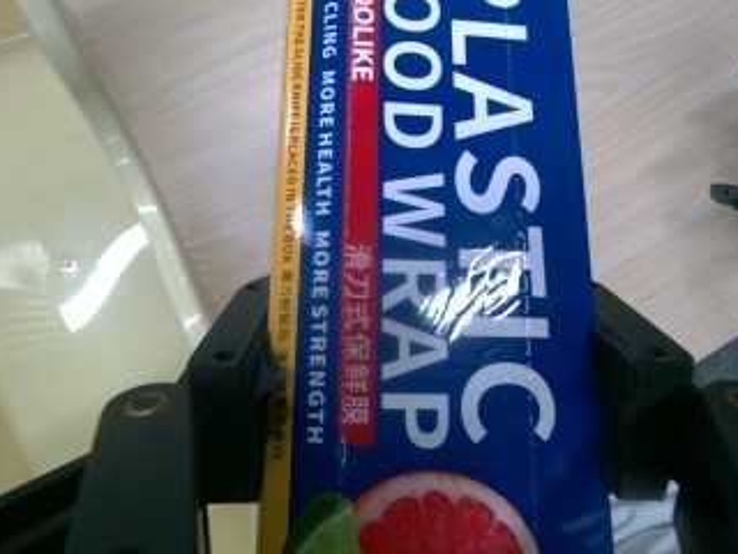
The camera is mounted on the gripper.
1. From where the camera stands, is the cream bin at pixel <21, 243> or the surface at <513, 236> closer? Return JSON.
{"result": "surface at <513, 236>"}
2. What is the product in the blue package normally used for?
It is used to cover or wrap food to keep it fresh.
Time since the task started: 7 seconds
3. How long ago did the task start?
The task started 7 seconds ago.
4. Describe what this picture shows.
A gripper with black jaws holds a blue box of plastic food wrap above a light wood-grain surface, with a pale cream container to the left.
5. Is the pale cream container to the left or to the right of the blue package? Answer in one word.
Left
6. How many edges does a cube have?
A cube has 12 edges.
